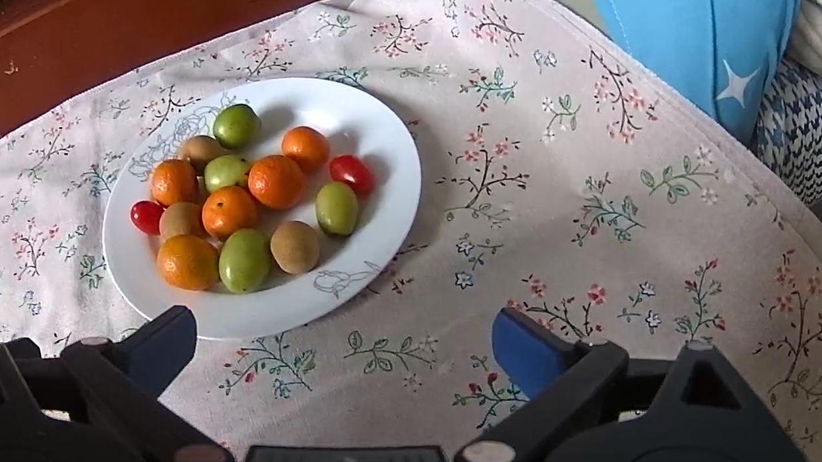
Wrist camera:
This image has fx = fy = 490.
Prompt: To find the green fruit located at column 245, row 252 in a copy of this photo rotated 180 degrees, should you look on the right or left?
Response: Right

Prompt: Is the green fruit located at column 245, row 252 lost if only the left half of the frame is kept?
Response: No

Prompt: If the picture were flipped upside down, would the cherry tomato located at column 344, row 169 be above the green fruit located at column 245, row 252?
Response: No

